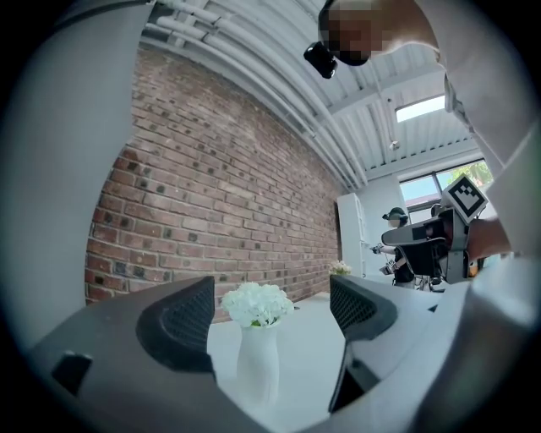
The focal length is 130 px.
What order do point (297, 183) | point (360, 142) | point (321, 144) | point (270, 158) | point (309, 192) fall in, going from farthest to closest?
point (360, 142) → point (321, 144) → point (309, 192) → point (297, 183) → point (270, 158)

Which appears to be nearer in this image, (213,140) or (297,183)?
(213,140)

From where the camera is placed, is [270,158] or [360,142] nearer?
[270,158]

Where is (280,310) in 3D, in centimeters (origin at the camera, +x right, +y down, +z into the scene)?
(1.6, 16.9, 19.1)

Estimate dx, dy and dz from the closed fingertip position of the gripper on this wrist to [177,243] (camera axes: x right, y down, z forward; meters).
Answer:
(-0.408, 0.069, 0.354)

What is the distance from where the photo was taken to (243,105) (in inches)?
34.96

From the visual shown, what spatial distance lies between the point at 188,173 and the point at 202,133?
0.937 feet

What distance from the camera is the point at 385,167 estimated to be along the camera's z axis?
7.200ft

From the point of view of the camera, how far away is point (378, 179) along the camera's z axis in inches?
91.47

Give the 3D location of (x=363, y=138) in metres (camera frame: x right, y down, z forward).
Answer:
(1.615, -1.331, 1.734)

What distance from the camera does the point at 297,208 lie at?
1.10 meters

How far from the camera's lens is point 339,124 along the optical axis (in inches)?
62.14

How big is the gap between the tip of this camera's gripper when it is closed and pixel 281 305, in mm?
140

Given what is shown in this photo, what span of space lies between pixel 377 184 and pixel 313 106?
7.222 feet

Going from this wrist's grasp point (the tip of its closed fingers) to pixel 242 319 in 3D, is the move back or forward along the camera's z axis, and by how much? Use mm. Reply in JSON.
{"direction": "forward", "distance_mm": 51}

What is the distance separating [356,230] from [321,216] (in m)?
0.55

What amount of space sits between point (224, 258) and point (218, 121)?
0.85 m

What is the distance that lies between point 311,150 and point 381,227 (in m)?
2.08

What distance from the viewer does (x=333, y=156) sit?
179.9 centimetres

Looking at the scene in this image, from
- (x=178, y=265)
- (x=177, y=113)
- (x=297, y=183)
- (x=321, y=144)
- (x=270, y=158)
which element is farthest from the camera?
(x=321, y=144)

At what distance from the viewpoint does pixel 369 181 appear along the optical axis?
2.46 meters

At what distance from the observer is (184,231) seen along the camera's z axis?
0.49 metres

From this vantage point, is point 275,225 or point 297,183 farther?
point 297,183

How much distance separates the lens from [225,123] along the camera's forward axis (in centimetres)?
73.5

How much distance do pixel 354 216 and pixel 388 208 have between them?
1.41 metres

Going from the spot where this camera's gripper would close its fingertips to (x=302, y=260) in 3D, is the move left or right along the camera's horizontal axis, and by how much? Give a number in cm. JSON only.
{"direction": "right", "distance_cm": 25.1}

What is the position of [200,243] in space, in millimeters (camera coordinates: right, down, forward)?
(-322, 132, 533)
